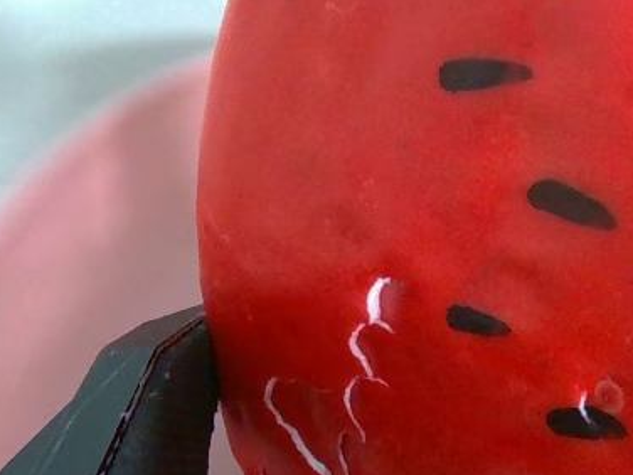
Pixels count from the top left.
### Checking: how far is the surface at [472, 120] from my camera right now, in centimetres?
6.1 centimetres

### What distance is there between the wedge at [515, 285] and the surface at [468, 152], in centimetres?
1.3 centimetres

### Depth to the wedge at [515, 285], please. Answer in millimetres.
60 millimetres

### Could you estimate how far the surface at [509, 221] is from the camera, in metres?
0.060 metres

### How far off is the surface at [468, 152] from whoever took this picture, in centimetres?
6.2 centimetres

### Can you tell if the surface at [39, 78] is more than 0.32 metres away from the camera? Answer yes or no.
no

